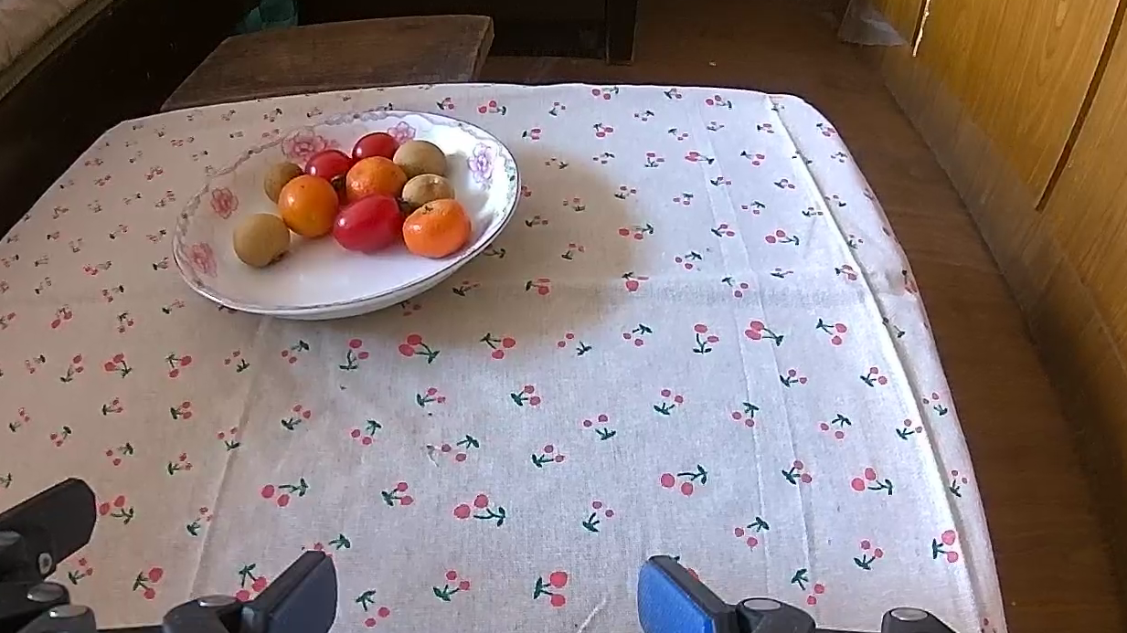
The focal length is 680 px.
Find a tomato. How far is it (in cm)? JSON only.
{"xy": [369, 226], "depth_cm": 33.8}
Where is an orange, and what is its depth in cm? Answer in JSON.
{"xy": [435, 229], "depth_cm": 32.7}
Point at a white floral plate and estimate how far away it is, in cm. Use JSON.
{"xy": [319, 279], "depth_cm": 34.1}
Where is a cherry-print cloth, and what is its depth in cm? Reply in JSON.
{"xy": [689, 353], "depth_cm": 30.0}
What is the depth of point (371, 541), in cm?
25.8
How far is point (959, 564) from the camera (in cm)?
22.1
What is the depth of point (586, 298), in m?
0.326
